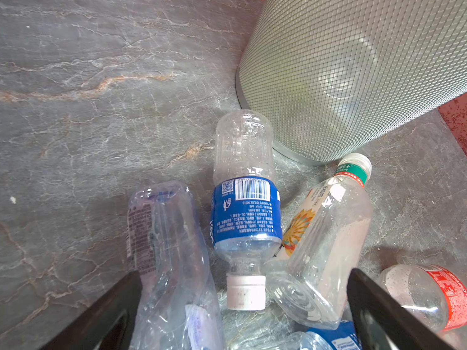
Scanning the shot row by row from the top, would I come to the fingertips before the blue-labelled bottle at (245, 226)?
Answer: no
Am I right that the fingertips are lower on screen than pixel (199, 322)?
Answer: no
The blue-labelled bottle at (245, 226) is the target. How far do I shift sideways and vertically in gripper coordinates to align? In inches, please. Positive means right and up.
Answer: 0.1, -1.0
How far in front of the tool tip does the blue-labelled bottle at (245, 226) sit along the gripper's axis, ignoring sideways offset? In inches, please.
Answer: 2.4
